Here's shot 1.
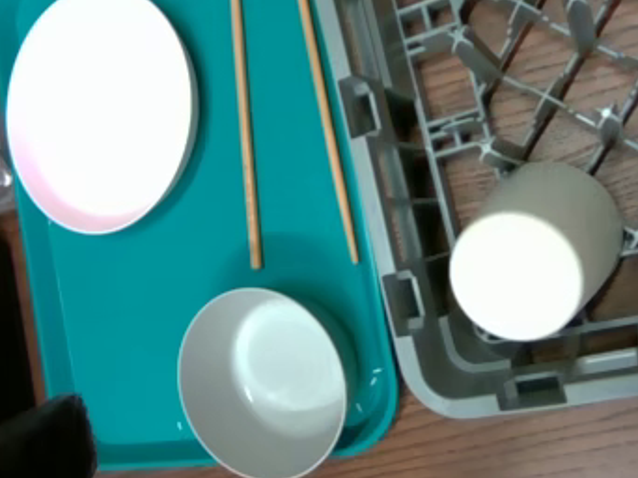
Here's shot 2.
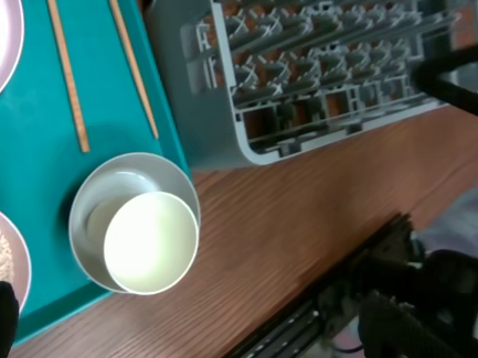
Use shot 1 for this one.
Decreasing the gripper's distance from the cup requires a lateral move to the right.
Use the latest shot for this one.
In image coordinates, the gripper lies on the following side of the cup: right.
